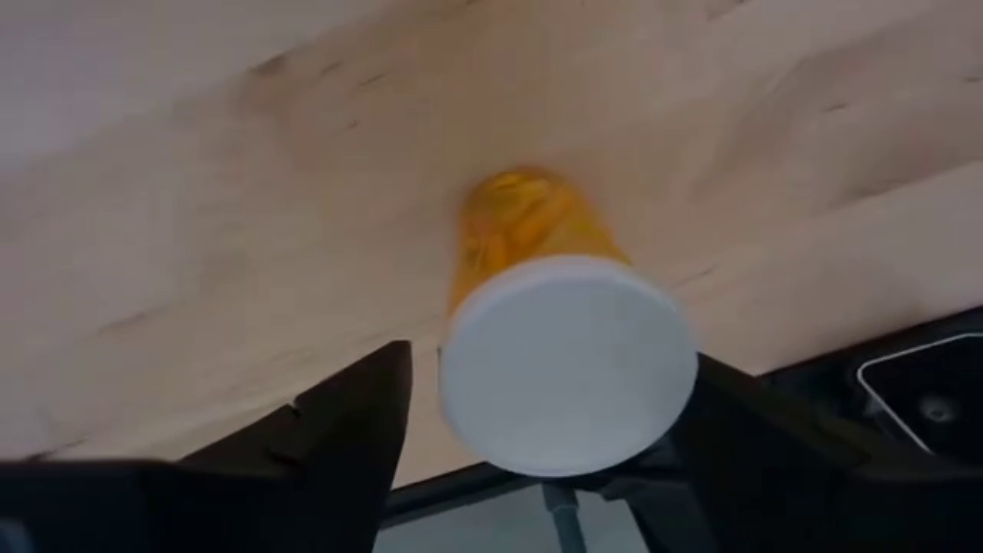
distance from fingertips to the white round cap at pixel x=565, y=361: 24 mm.
